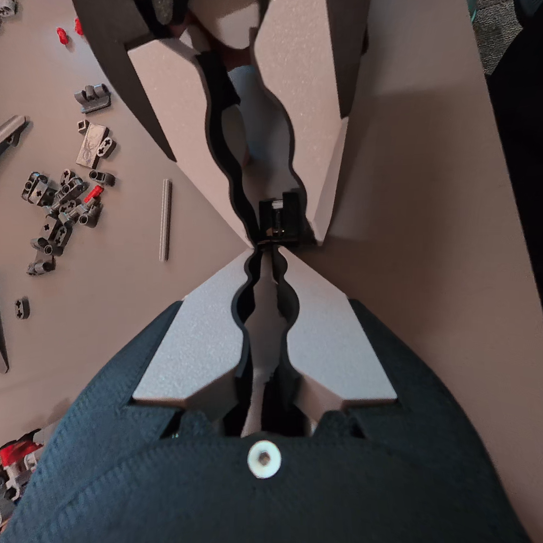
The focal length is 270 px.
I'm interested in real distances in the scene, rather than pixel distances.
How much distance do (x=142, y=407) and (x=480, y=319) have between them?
158 millimetres

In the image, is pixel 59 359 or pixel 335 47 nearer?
pixel 335 47

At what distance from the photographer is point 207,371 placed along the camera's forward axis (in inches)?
2.71

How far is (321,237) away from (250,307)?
5.9 centimetres

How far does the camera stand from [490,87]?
176mm

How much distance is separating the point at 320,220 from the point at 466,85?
115mm

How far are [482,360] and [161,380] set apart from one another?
15.3 centimetres

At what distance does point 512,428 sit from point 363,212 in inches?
5.15

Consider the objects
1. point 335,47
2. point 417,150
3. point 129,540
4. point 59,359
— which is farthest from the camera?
point 59,359

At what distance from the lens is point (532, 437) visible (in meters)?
0.13

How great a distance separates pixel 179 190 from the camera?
18.0 centimetres

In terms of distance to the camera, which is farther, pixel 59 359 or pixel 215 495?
pixel 59 359

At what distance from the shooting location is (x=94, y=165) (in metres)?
0.19

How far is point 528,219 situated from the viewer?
0.16 m

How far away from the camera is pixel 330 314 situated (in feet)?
0.29

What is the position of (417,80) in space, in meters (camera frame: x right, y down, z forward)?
(0.084, -0.109, 0.156)

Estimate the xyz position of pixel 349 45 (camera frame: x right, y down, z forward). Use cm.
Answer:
(2.5, -7.2, 8.7)

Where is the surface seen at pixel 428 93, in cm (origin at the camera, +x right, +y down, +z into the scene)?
(8.9, -10.1, 15.4)

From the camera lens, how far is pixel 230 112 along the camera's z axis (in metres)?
0.14

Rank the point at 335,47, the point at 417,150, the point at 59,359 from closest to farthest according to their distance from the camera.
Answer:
the point at 335,47 → the point at 417,150 → the point at 59,359

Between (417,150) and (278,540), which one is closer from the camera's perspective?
(278,540)

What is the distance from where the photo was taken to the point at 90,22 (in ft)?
0.30

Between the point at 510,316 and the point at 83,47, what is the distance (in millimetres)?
341
